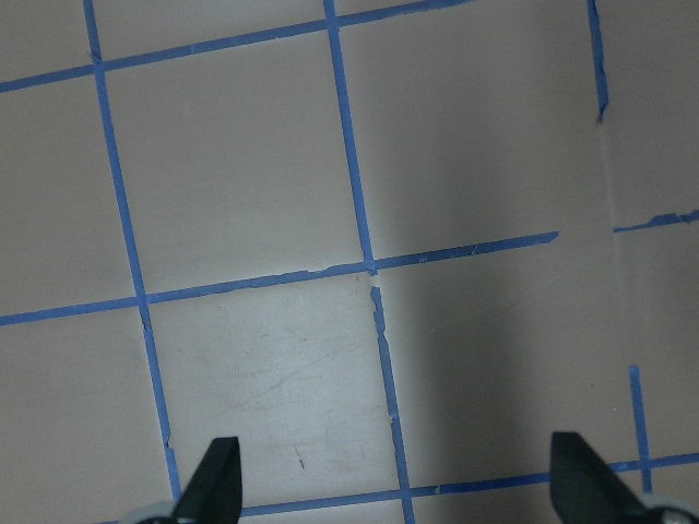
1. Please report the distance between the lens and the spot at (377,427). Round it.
Estimated at 52 centimeters.
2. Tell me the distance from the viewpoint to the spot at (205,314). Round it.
It's 52 centimeters away.
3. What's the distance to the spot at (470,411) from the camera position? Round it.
It's roughly 51 centimeters from the lens.
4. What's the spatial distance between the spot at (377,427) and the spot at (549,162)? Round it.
About 32 centimeters.
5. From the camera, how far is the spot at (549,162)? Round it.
I'd estimate 49 centimeters.
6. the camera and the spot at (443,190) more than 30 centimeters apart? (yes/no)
yes
